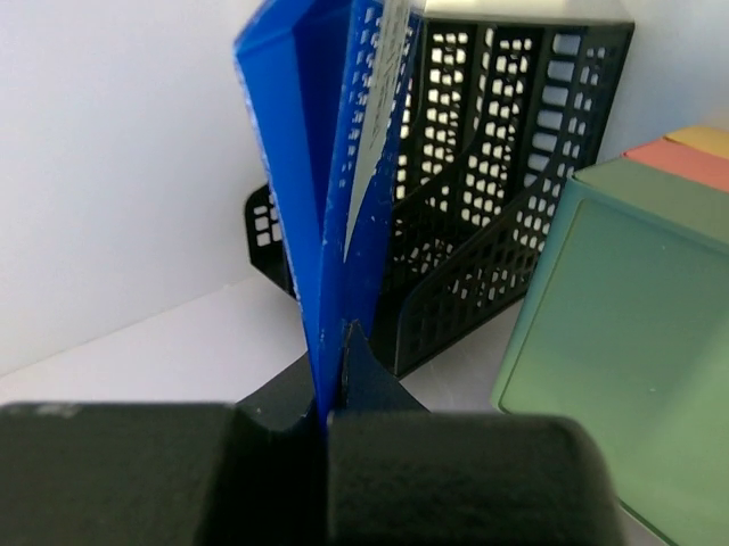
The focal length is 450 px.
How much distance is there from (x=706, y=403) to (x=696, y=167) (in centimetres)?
15.0

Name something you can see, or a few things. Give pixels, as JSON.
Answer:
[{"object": "blue folder", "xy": [332, 171]}, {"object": "black mesh file organizer", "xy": [501, 171]}]

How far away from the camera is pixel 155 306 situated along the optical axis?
1.689ft

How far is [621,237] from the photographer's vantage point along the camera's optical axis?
0.804 ft

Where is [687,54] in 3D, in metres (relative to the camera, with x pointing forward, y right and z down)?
(0.367, 0.270, -0.185)

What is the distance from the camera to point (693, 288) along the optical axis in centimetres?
22.7

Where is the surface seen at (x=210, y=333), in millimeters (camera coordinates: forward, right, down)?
(502, -172, 66)

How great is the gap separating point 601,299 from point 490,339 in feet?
0.806

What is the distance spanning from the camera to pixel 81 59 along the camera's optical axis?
357 millimetres

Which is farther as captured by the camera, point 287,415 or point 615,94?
point 615,94

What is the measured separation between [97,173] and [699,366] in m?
0.479

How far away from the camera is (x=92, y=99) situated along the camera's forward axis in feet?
1.229

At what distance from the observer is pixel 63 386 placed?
0.434m

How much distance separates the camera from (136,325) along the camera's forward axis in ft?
1.657

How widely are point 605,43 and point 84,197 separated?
474 millimetres

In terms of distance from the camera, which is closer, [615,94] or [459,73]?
[615,94]

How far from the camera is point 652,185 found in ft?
0.842

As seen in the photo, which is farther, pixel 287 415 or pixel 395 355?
pixel 395 355
